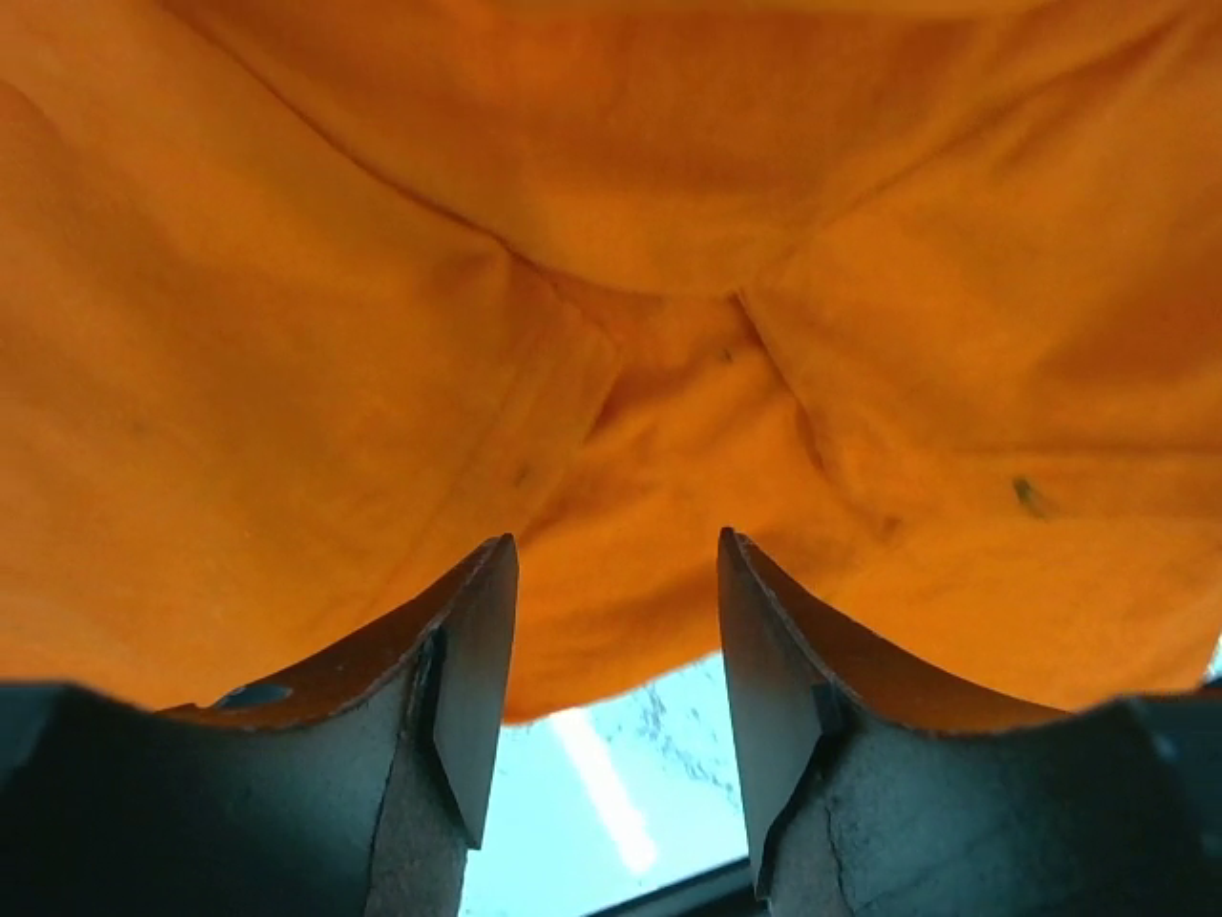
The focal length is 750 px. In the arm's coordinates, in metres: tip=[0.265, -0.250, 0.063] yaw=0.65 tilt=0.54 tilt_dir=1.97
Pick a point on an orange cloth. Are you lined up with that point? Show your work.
Orange cloth: pixel (384, 285)
Where the gripper would land: (588, 469)
Offset right in the picture: about -0.044 m
Offset up in the picture: about 0.050 m
Picture right, in the arm's axes = (cos(yaw), sin(yaw)) = (cos(0.65), sin(0.65)) = (0.796, 0.605)
Picture up, in the arm's axes = (-sin(yaw), cos(yaw)) = (-0.605, 0.796)
Move = offset right * picture right + offset up * picture up = -0.044 * (0.796, 0.605) + 0.050 * (-0.605, 0.796) = (-0.065, 0.013) m
Goal = tip + move = (0.265, -0.250) + (-0.065, 0.013) = (0.200, -0.237) m
Length of the move = sqrt((-0.065)^2 + 0.013^2) = 0.066 m
Lined up (within 0.02 m)? 0.066 >= 0.02, so no
